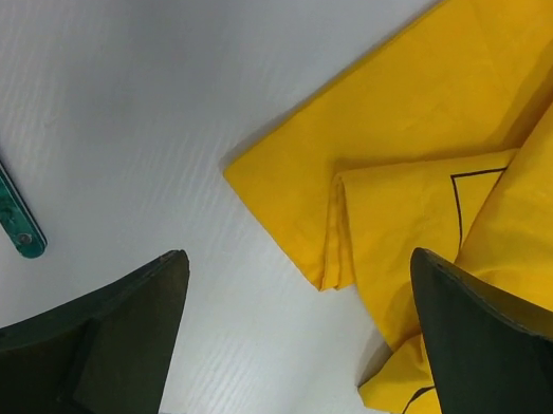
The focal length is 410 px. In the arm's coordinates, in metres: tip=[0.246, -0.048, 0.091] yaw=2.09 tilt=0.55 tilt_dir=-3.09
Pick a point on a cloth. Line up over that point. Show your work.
Cloth: pixel (472, 140)
Spot straight below the gripper: (260, 188)
Gap right in the image ≈ 0.122 m
Gap up in the image ≈ 0.018 m
Image right, in the arm's axes = (cos(yaw), sin(yaw)) = (cos(2.09), sin(2.09)) = (-0.496, 0.868)
Image up, in the arm's axes = (-sin(yaw), cos(yaw)) = (-0.868, -0.496)
Move = gap right · image right + gap up · image up = 0.122 · (-0.496, 0.868) + 0.018 · (-0.868, -0.496) = (-0.076, 0.097) m
Target = tip + move = (0.246, -0.048) + (-0.076, 0.097) = (0.170, 0.049) m
Length of the move = √((-0.076)² + 0.097²) = 0.123 m
Already lined up (within 0.02 m)? 0.123 ≥ 0.02, so no
